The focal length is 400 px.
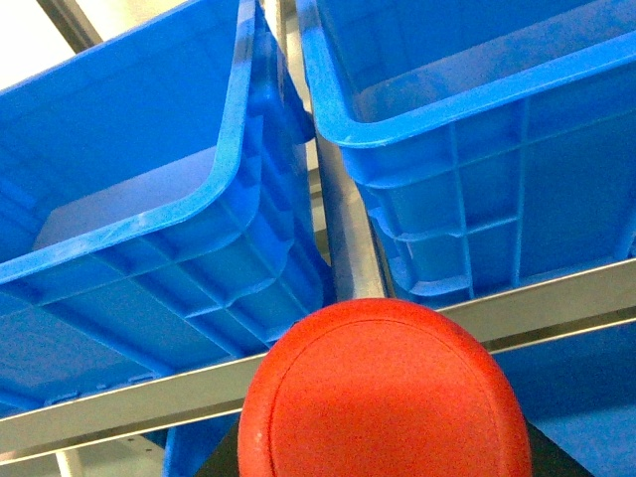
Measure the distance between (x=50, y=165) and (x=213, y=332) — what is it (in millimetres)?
406

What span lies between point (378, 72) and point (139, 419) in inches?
17.10

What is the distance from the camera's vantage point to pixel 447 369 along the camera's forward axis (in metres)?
0.067

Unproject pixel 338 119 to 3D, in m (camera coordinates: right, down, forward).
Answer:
(0.006, -0.057, 0.176)

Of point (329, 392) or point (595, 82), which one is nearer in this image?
point (329, 392)

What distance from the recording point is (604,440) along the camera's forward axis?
608 millimetres

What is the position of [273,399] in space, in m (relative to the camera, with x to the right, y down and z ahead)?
(-0.009, 0.026, 0.067)

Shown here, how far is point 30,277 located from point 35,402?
188mm

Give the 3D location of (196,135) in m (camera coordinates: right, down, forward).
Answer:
(-0.161, -0.140, 0.497)

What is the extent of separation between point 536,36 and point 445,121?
14.90 inches

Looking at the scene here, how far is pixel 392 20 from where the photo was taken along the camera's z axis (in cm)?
41.7

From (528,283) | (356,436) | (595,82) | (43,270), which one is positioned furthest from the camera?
(528,283)

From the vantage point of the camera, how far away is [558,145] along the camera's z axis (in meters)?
0.171

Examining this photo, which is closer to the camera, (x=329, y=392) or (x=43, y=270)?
(x=329, y=392)

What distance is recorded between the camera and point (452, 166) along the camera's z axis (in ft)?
0.570

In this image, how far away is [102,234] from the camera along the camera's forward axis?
7.56 inches

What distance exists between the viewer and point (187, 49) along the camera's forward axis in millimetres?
418

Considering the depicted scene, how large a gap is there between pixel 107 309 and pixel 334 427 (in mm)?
216

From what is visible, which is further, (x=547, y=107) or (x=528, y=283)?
(x=528, y=283)

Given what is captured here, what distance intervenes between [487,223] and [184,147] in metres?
0.417

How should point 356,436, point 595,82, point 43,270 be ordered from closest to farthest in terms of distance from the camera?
point 356,436
point 595,82
point 43,270

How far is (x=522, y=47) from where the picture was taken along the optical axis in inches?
16.84

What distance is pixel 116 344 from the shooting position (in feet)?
0.862
